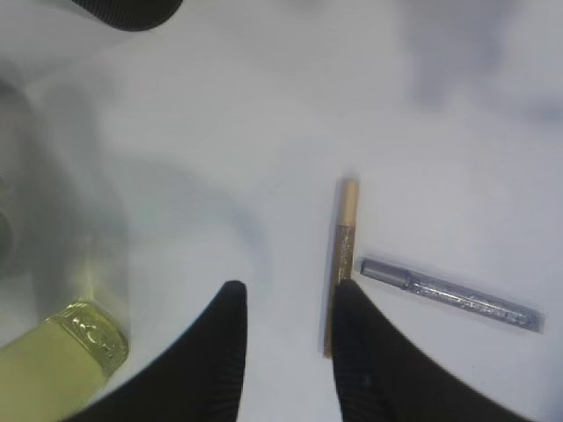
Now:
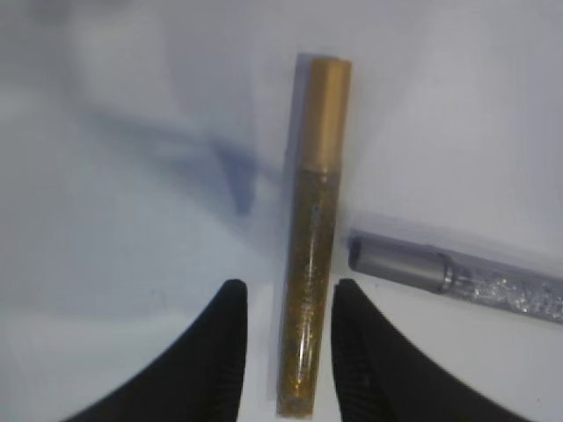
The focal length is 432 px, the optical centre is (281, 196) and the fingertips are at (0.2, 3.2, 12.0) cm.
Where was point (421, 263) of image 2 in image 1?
[394, 273]
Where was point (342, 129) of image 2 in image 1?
[355, 208]
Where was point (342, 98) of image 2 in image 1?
[355, 195]
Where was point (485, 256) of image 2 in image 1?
[430, 274]
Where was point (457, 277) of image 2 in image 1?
[413, 281]
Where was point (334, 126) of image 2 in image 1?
[352, 206]
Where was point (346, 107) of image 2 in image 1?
[357, 199]
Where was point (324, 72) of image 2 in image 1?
[347, 185]
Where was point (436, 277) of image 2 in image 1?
[401, 281]
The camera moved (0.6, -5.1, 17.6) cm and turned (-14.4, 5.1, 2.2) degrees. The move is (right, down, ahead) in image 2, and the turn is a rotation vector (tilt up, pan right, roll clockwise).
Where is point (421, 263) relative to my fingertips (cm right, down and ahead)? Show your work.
Match in image 1: (394, 273)
Lens distortion: small
With the camera's turn undone = (394, 273) rotated by (14.4, -5.1, -2.2) degrees = (353, 160)
Parallax in y = 160 - 263 = -103 px
Pixels from centre = 160 - 196 = -36 px
Depth = (focal length * move down - pixels from centre * move ahead) / parallax = (432 * (-5.1) - (-36) * 17.6) / (-103) = (-2203.2 - (-633.6)) / (-103) = -1569.6 / (-103) = 15.2 cm
Right of the camera = (x - centre x) * depth / focal length = (421 - 281) * 15.2 / 432 = 4.9 cm
Down from the camera = (y - centre y) * depth / focal length = (263 - 196) * 15.2 / 432 = 2.4 cm
From the fingertips = (right, down, depth) - fingertips = (4.9, 2.4, 15.2) - (0.2, 3.2, 12.0) = (4.7, -0.8, 3.2) cm
Between the fingers? no
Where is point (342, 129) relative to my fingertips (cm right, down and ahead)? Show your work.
Match in image 1: (355, 208)
Lens distortion: small
With the camera's turn undone = (355, 208) rotated by (14.4, -5.1, -2.2) degrees = (315, 96)
Parallax in y = 96 - 129 = -33 px
Pixels from centre = 96 - 196 = -100 px
Depth = (focal length * move down - pixels from centre * move ahead) / parallax = (432 * (-5.1) - (-100) * 17.6) / (-33) = (-2203.2 - (-1760)) / (-33) = -443.2 / (-33) = 13.4 cm
Right of the camera = (x - centre x) * depth / focal length = (342 - 281) * 13.4 / 432 = 1.9 cm
Down from the camera = (y - centre y) * depth / focal length = (129 - 196) * 13.4 / 432 = -2.1 cm
From the fingertips = (right, down, depth) - fingertips = (1.9, -2.1, 13.4) - (0.2, 3.2, 12.0) = (1.7, -5.3, 1.4) cm
Between the fingers? no
